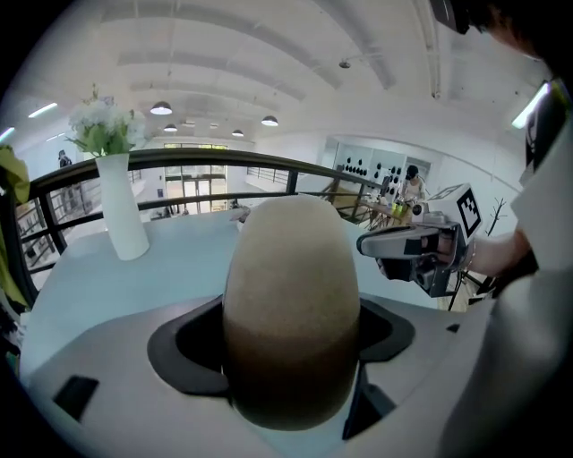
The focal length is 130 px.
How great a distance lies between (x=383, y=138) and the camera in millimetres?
2532

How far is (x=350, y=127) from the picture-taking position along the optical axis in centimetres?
303.2

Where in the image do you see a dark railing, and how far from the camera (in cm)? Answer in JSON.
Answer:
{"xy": [269, 161], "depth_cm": 69.8}

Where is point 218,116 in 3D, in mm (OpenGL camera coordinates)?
(-2856, 4624, -4242)

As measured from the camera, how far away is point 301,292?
0.201ft

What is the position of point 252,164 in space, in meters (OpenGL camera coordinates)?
(-0.183, 0.343, -0.662)

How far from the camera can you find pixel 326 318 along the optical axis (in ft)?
0.187

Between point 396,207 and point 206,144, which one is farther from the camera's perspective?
point 206,144

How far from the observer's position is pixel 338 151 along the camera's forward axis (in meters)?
4.783

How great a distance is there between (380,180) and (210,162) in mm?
5511

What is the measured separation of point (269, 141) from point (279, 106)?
1.587 metres

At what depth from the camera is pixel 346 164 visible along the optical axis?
16.449 feet

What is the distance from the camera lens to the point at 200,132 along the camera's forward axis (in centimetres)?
456.9

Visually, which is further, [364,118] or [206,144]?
[206,144]

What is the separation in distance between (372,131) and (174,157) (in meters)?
4.099

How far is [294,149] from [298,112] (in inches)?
55.69

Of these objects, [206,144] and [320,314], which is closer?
[320,314]

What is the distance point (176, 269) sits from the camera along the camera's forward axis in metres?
0.234
